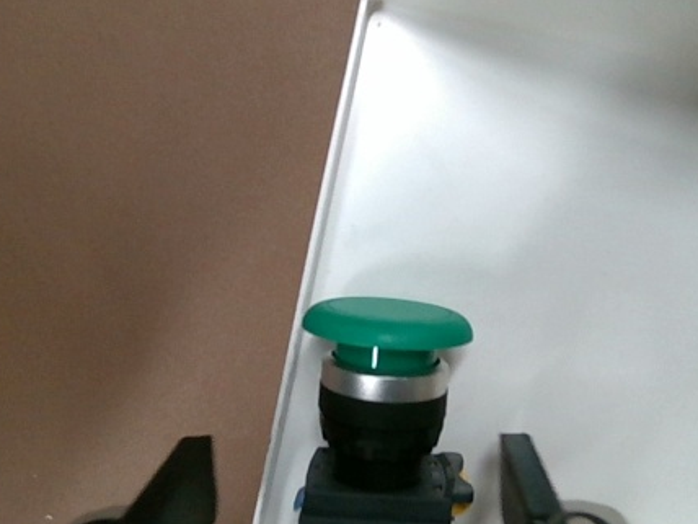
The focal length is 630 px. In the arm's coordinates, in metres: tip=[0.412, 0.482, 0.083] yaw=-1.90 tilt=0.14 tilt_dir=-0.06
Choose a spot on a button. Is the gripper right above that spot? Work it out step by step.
Button: at (380, 462)
Going straight down, the gripper lands at: (355, 457)
Gap right in the image ≈ 0.008 m
Gap up in the image ≈ 0.005 m
Image right, in the arm's axes = (cos(yaw), sin(yaw)) = (cos(-1.90), sin(-1.90)) = (-0.323, -0.946)
Image up, in the arm's axes = (-sin(yaw), cos(yaw)) = (0.946, -0.323)
Move = gap right × image right + gap up × image up = 0.008 × (-0.323, -0.946) + 0.005 × (0.946, -0.323) = (0.002, -0.009) m
Target = tip + move = (0.412, 0.482) + (0.002, -0.009) = (0.414, 0.473) m
Distance to move = √(0.002² + (-0.009)²) = 0.009 m
Lined up (within 0.02 m)? 0.009 < 0.02, so yes
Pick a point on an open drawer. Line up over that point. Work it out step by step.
Open drawer: at (656, 211)
Going straight down, the gripper lands at: (355, 457)
Gap right in the image ≈ 0.090 m
Gap up in the image ≈ 0.064 m
Image right, in the arm's axes = (cos(yaw), sin(yaw)) = (cos(-1.90), sin(-1.90)) = (-0.323, -0.946)
Image up, in the arm's axes = (-sin(yaw), cos(yaw)) = (0.946, -0.323)
Move = gap right × image right + gap up × image up = 0.090 × (-0.323, -0.946) + 0.064 × (0.946, -0.323) = (0.031, -0.106) m
Target = tip + move = (0.412, 0.482) + (0.031, -0.106) = (0.443, 0.376) m
Distance to move = √(0.031² + (-0.106)²) = 0.110 m
Lined up before moving (within 0.02 m)? 0.110 ≥ 0.02, so no
